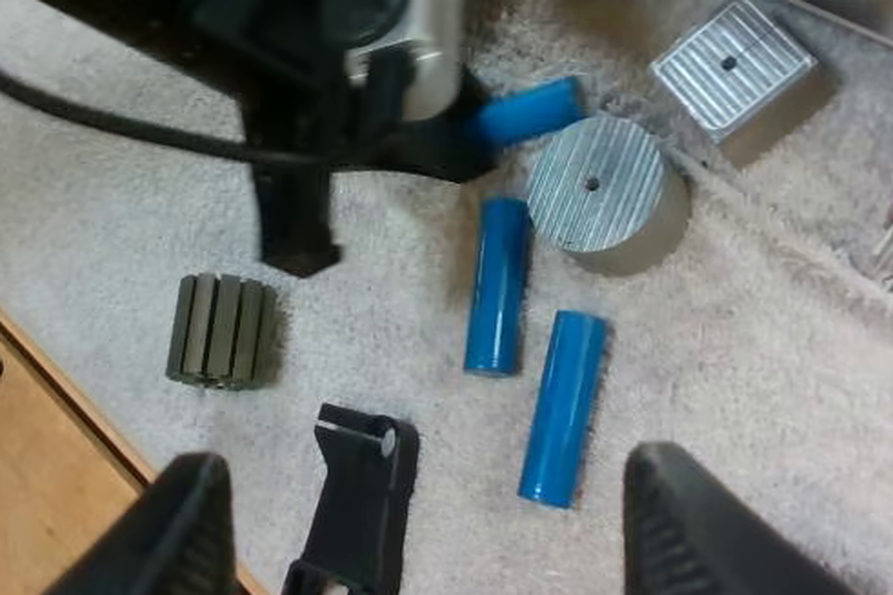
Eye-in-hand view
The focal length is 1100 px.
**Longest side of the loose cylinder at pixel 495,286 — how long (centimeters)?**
About 6 cm, I think.

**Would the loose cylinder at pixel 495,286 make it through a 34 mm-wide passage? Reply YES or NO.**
YES

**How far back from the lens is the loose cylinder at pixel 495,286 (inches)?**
15 in, roughly.

